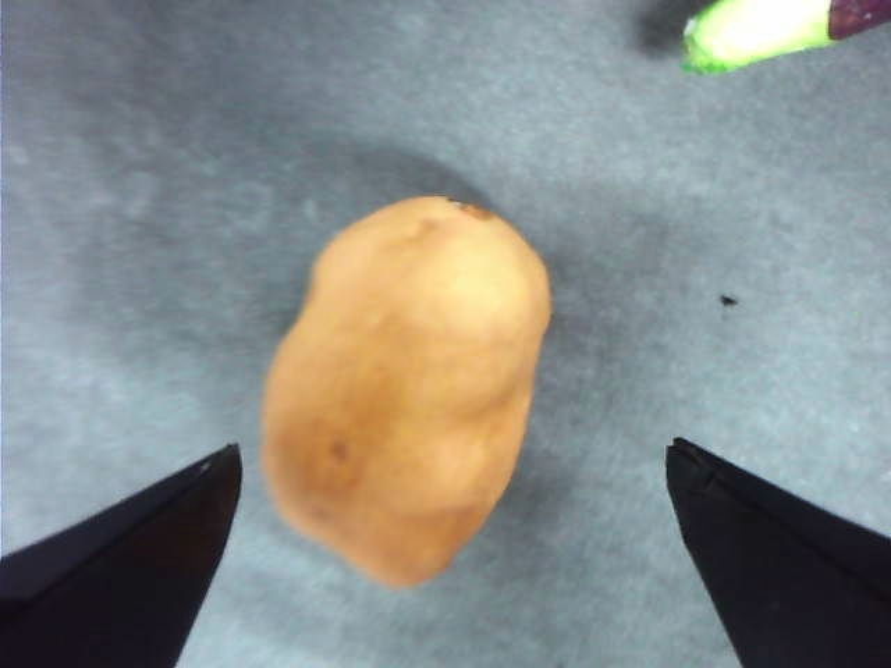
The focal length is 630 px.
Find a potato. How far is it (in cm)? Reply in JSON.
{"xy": [409, 386], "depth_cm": 13.2}
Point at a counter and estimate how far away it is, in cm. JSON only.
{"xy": [127, 167], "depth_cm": 20.1}
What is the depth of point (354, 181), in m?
0.182
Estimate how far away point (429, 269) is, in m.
0.130
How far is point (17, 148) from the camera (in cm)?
21.0
